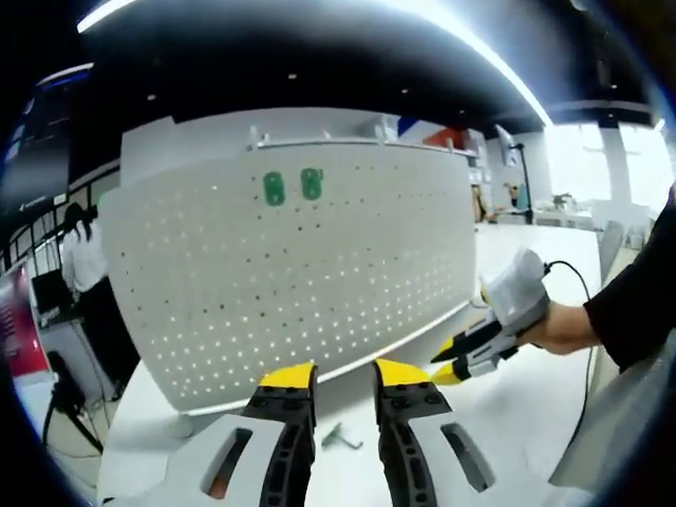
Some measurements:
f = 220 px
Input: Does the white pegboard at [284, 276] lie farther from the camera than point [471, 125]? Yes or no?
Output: no
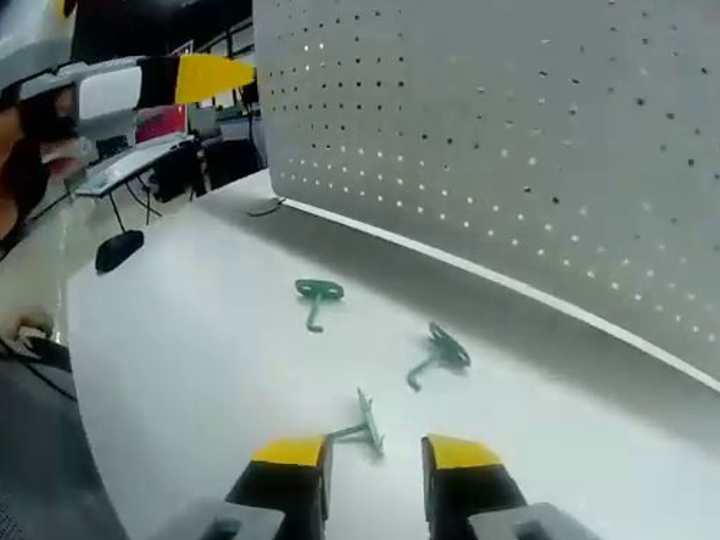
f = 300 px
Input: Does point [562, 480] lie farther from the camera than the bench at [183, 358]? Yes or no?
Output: no
